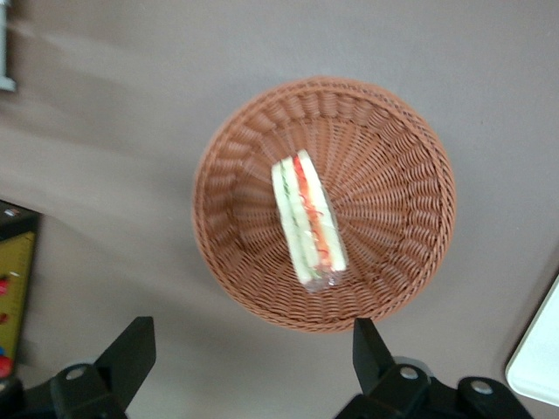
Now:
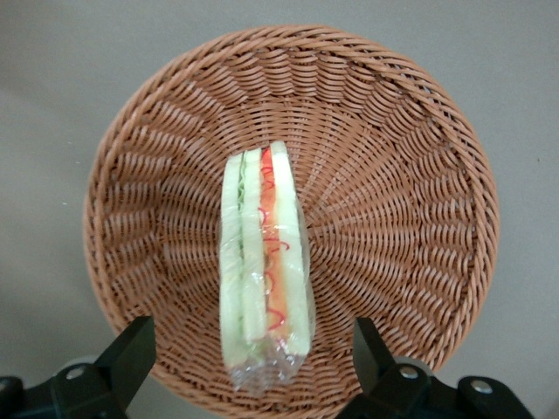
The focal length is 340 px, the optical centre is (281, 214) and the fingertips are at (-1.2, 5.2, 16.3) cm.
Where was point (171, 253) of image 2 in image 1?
[246, 236]
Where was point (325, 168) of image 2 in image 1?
[335, 161]
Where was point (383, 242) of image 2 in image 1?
[383, 200]
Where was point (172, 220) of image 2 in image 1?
[242, 214]
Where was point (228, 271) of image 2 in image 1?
[289, 234]
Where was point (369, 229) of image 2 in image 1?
[372, 193]
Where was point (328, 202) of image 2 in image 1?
[342, 181]
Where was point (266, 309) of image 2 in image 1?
[317, 250]
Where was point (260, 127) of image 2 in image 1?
[288, 142]
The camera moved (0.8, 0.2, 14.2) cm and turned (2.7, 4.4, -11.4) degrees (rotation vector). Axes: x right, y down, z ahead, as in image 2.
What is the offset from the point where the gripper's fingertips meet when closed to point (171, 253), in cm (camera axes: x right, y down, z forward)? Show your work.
In image 1: (246, 236)
Lens distortion: small
Without the rotation = (246, 236) rotated by (-2.7, -4.4, 11.4) degrees = (214, 242)
Disparity in x = 214 - 171 = 43 px
Pixels from centre = 214 - 281 = -67 px
Depth = (focal length × move right - pixels from centre × move ahead) / disparity = (340 × 0.8 - (-67) × 14.2) / 43 = (272 - (-951.4)) / 43 = 1223.4 / 43 = 28.5 cm
Right of the camera = (x - centre x) × depth / focal length = (171 - 281) × 28.5 / 340 = -9.2 cm
Down from the camera = (y - centre y) × depth / focal length = (253 - 214) × 28.5 / 340 = 3.3 cm
Offset = (right, down, depth) - fingertips = (-9.2, 3.3, 28.5) - (-1.2, 5.2, 16.3) = (-8.0, -1.9, 12.2) cm
If I closed now, would that point be between the fingertips? no
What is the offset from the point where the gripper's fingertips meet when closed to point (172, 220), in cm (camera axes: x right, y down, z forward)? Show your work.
In image 1: (242, 214)
Lens distortion: small
Without the rotation = (242, 214) rotated by (-2.7, -4.4, 11.4) degrees = (215, 220)
Disparity in x = 215 - 172 = 43 px
Pixels from centre = 215 - 281 = -66 px
Depth = (focal length × move right - pixels from centre × move ahead) / disparity = (340 × 0.8 - (-66) × 14.2) / 43 = (272 - (-937.2)) / 43 = 1209.2 / 43 = 28.1 cm
Right of the camera = (x - centre x) × depth / focal length = (172 - 281) × 28.1 / 340 = -9.0 cm
Down from the camera = (y - centre y) × depth / focal length = (220 - 214) × 28.1 / 340 = 0.5 cm
Offset = (right, down, depth) - fingertips = (-9.0, 0.5, 28.1) - (-1.2, 5.2, 16.3) = (-7.8, -4.7, 11.8) cm
If I closed now, would that point be between the fingertips? no
